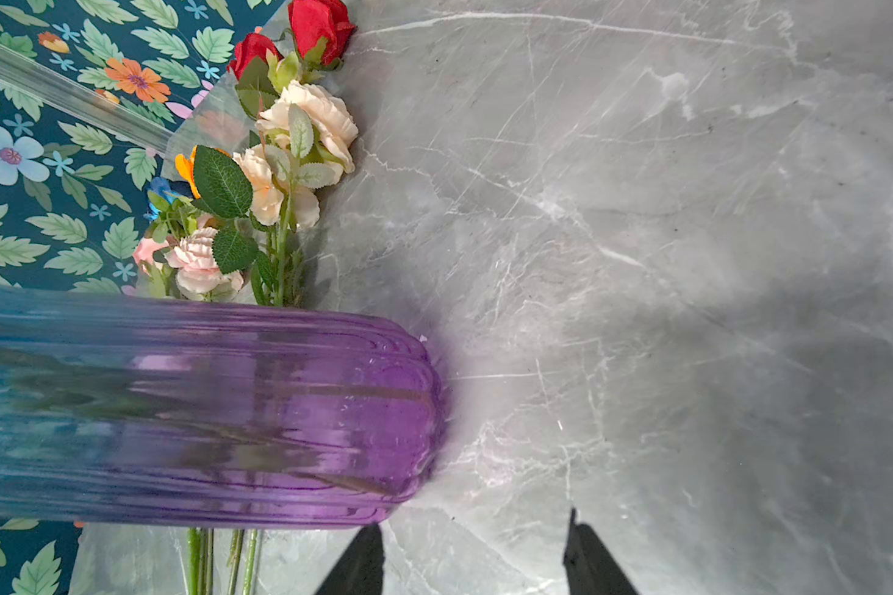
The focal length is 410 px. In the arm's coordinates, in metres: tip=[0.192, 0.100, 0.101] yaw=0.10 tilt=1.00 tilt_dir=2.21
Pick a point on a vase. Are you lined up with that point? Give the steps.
Vase: pixel (43, 403)
Spot straight below the gripper: (613, 511)
Offset right in the picture ≈ -0.152 m
Offset up in the picture ≈ 0.038 m
Picture right, in the arm's axes = (cos(yaw), sin(yaw)) = (cos(0.10), sin(0.10)) = (0.995, 0.100)
Picture up, in the arm's axes = (-sin(yaw), cos(yaw)) = (-0.100, 0.995)
Move = offset right × picture right + offset up × picture up = -0.152 × (0.995, 0.100) + 0.038 × (-0.100, 0.995) = (-0.155, 0.023) m
Target = tip + move = (0.192, 0.100) + (-0.155, 0.023) = (0.037, 0.123) m
Length of the move = √((-0.155)² + 0.023²) = 0.157 m
Lined up (within 0.02 m)? 0.157 ≥ 0.02, so no
